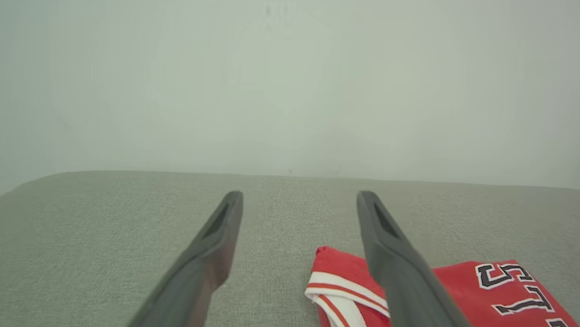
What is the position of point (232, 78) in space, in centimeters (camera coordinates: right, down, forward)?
(-10.9, -15.9, 54.4)

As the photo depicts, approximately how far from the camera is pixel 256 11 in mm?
504

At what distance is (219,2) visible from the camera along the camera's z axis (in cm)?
49.4

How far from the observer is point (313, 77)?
1.825 feet

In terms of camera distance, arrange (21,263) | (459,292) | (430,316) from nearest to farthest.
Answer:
(430,316) < (459,292) < (21,263)

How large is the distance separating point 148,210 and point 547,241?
484 millimetres

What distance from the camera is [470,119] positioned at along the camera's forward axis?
620 millimetres

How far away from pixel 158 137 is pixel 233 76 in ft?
0.634

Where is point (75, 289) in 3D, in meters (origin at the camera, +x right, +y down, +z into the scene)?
(-0.177, 0.104, 0.232)

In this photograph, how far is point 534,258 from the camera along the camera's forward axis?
11.95 inches

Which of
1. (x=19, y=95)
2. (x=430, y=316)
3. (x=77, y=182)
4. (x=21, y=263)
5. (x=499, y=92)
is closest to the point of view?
(x=430, y=316)

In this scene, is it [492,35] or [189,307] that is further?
[492,35]

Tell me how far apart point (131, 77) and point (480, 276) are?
0.595 m

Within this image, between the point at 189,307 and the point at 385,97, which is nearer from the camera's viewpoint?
the point at 189,307

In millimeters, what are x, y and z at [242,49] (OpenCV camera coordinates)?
(-88, -207, 527)

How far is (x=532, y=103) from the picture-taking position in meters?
0.617

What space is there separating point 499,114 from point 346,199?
1.561 feet

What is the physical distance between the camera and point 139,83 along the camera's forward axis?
21.03 inches

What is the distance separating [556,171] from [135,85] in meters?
0.988

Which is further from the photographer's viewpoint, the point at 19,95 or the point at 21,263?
the point at 19,95

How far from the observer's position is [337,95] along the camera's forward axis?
22.62 inches

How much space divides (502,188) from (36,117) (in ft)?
2.876

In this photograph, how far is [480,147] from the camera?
0.650 m
